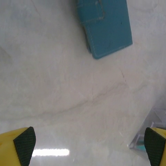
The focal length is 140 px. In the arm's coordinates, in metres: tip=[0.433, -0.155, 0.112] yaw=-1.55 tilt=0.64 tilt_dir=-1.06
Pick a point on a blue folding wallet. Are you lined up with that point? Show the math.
Blue folding wallet: pixel (108, 27)
Where the gripper would land if lowered straight down: (49, 102)
Offset right in the image ~ 0.067 m
Offset up in the image ~ 0.089 m
Image right, in the arm's axes = (cos(yaw), sin(yaw)) = (cos(-1.55), sin(-1.55)) = (0.021, -1.000)
Image up, in the arm's axes = (-sin(yaw), cos(yaw)) = (1.000, 0.021)
Move = offset right * image right + offset up * image up = 0.067 * (0.021, -1.000) + 0.089 * (1.000, 0.021) = (0.090, -0.065) m
New position = tip + move = (0.433, -0.155) + (0.090, -0.065) = (0.523, -0.220) m
Distance to move = sqrt(0.090**2 + (-0.065)**2) = 0.111 m
Lined up (within 0.02 m)? 0.111 >= 0.02, so no
